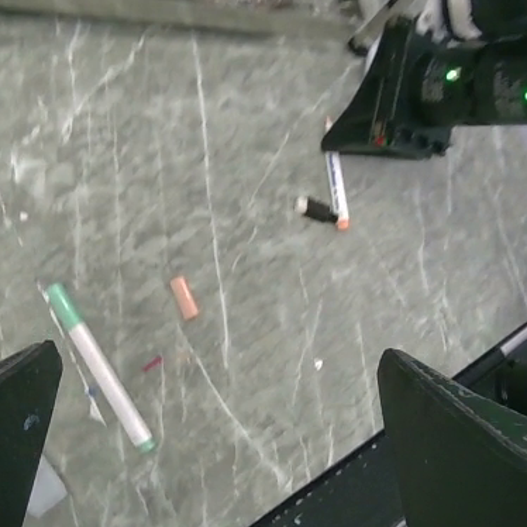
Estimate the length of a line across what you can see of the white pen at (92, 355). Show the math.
Physical span ≈ 12.4 cm
Opposite edges: (50, 286), (149, 450)
Apparent span = sqrt((149 - 50)^2 + (450 - 286)^2) = 192 px
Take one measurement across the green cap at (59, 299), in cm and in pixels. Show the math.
Physical span ≈ 3.1 cm
Opposite edges: (51, 285), (74, 325)
Apparent span = sqrt((74 - 51)^2 + (325 - 285)^2) = 46 px
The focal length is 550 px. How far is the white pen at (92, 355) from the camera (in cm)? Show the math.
Depth = focal length * physical span / apparent span = 550 * 12.4 / 192 = 35.5 cm
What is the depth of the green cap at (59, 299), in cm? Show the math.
Depth = focal length * physical span / apparent span = 550 * 3.1 / 46 = 37.1 cm
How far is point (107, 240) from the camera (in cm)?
38.8
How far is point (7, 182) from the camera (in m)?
0.37
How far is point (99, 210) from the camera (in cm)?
39.1
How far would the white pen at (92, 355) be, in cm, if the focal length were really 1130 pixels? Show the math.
Depth = focal length * physical span / apparent span = 1130 * 12.4 / 192 = 73.0 cm
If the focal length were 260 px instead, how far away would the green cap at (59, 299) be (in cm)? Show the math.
Depth = focal length * physical span / apparent span = 260 * 3.1 / 46 = 17.5 cm
